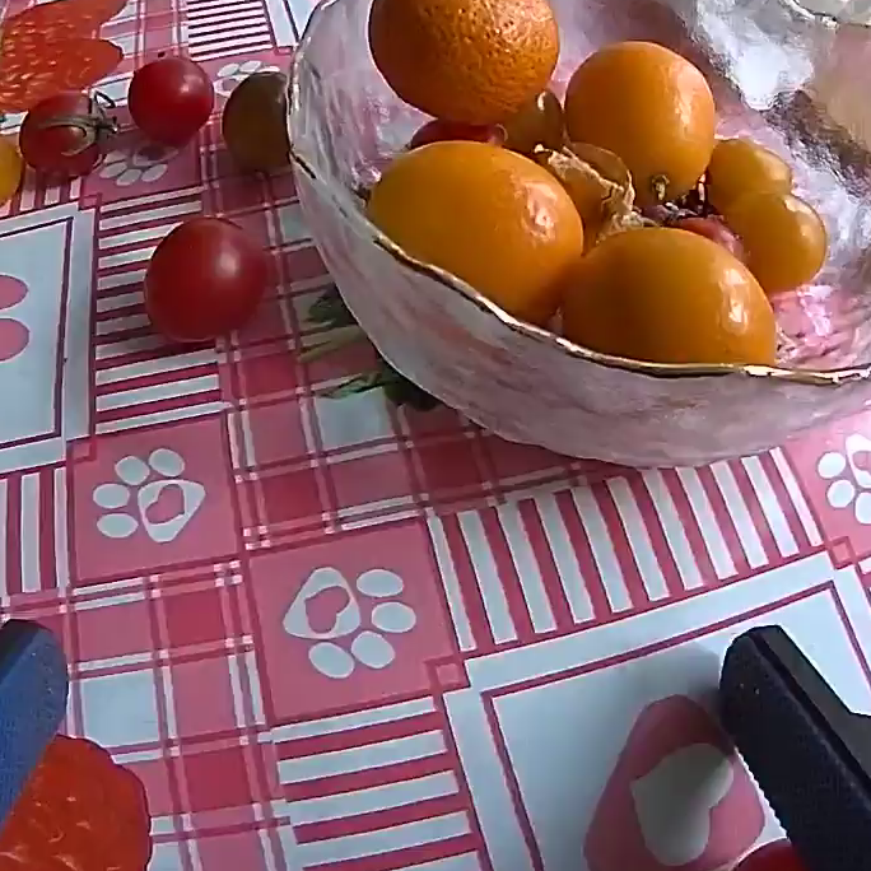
[request] Between saying the red tomato at pixel (x=208, y=276) is on the photo's right and saying it is on the photo's left, which is accurate, the first or the second?
[reply] The second
[request] Which side of centre, left or right, is the only one the yellow fruit at pixel (x=639, y=98) is absent from?
[reply] Left
[request] For someone standing across from the camera and looking straight back at it, is the orange fruit at pixel (x=462, y=35) to the left or right of the red tomato at pixel (x=208, y=276)?
[reply] Left
[request] If a horizontal line swept up the image from its bottom edge, which would it touch first, the yellow fruit at pixel (x=639, y=98) or the red tomato at pixel (x=208, y=276)?
[reply] The red tomato
[request] Which half of the frame is the worse place to drop a tool that must not touch the yellow fruit at pixel (x=639, y=98), right or left?
[reply] Right
